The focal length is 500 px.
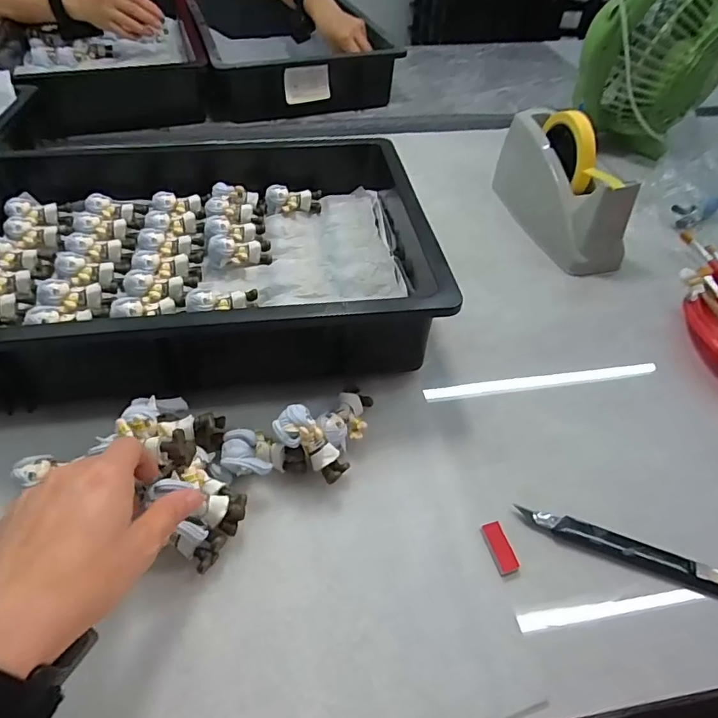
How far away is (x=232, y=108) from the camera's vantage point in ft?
2.649

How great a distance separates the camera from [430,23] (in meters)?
1.868

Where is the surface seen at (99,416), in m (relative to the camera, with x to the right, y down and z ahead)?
(-0.210, 0.047, 0.405)

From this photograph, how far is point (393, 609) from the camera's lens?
12.36 inches

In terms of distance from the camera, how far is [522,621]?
0.323 m

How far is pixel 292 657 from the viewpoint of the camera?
29.9 centimetres

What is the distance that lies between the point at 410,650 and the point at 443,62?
1059mm

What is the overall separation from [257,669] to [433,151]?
28.22 inches

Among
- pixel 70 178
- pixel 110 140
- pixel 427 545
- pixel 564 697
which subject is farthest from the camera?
pixel 110 140

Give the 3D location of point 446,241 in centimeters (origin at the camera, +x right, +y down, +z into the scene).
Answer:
(9.8, -13.2, 56.2)

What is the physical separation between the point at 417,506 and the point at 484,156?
574mm

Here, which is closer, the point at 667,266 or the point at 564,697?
the point at 564,697

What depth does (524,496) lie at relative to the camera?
1.251 ft

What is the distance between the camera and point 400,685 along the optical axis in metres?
0.287

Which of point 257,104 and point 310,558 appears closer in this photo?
point 310,558

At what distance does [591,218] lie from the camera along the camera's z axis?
1.737 feet

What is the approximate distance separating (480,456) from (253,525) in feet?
0.609

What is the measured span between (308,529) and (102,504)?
0.148 metres

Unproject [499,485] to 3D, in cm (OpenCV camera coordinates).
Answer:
(10.9, 9.8, 38.9)

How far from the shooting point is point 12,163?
0.550 m

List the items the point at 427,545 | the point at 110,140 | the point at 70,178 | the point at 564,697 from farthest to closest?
the point at 110,140 > the point at 70,178 > the point at 427,545 > the point at 564,697

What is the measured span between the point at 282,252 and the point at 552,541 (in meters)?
0.369
